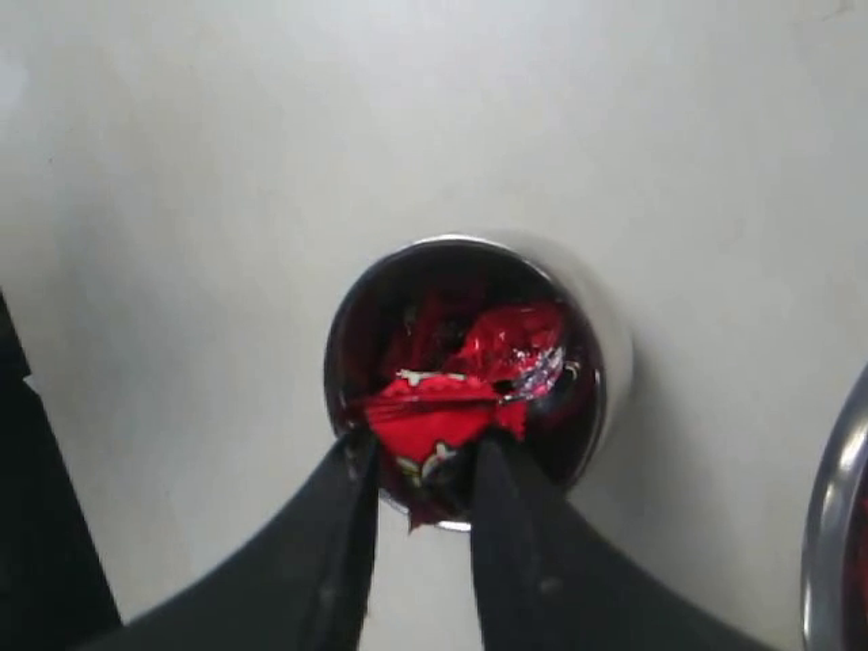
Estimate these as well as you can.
how much left or right till im lined up with the small rounded shiny steel cup at [532, 263]
In mm, please. Reply in plain English. Answer: The side offset from the fingertips to the small rounded shiny steel cup at [532, 263] works out to 22 millimeters to the right.
on the wrist cam picture how far up or down is the small rounded shiny steel cup at [532, 263] from where the fingers aim
In mm, please. Reply in plain English. Answer: Seen from the wrist camera, the small rounded shiny steel cup at [532, 263] sits off the gripper axis vertically, at 28 millimeters up.
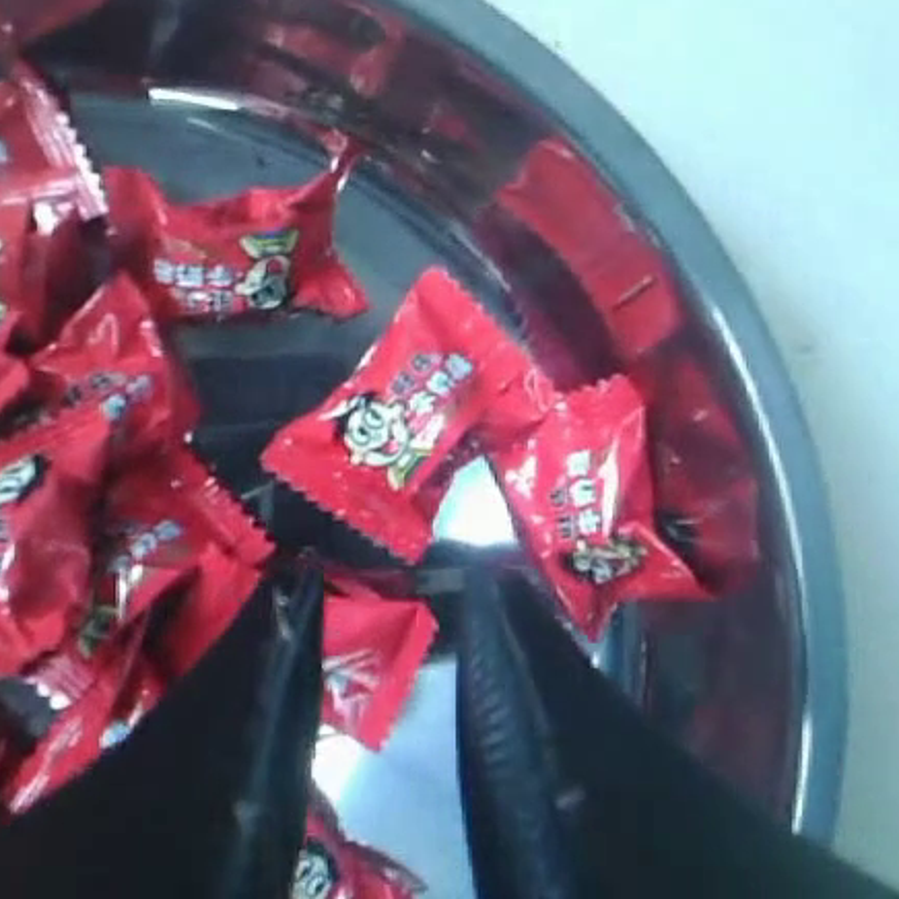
how much left or right till im lined up with the candy at [444, 374]
In mm, please. Reply in plain English. Answer: The side offset from the fingertips to the candy at [444, 374] works out to 8 millimeters to the right.
on the wrist cam picture how far up or down is the steel bowl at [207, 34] from where the fingers aim
In mm, please. Reply in plain English. Answer: Seen from the wrist camera, the steel bowl sits off the gripper axis vertically, at 64 millimeters up.
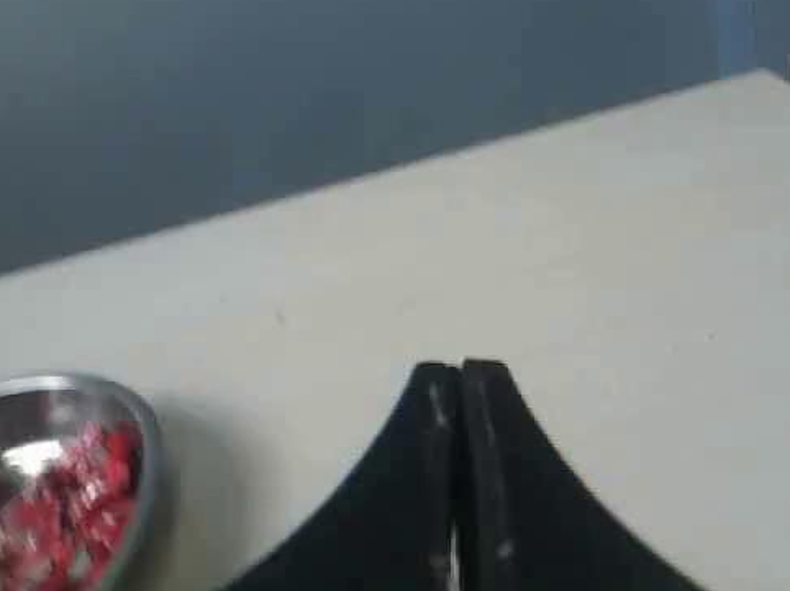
how much left or right till im lined up with the steel bowl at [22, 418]
In mm, please. Reply in plain English. Answer: The side offset from the fingertips to the steel bowl works out to 234 millimeters to the left.
